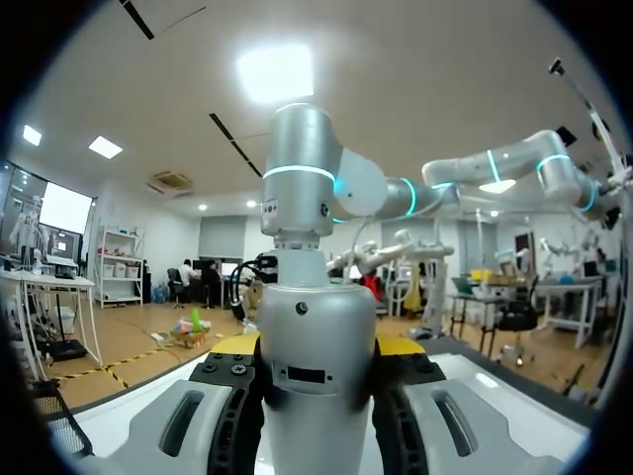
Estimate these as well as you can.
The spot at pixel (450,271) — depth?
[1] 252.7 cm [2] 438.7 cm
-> 2
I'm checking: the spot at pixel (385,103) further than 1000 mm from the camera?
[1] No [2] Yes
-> 2
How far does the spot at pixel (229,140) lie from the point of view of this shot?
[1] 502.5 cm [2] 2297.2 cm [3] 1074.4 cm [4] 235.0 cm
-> 4
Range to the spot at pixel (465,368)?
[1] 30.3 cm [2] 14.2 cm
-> 1
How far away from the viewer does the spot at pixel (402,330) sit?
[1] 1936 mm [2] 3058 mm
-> 2
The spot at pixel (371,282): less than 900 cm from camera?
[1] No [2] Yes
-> 2
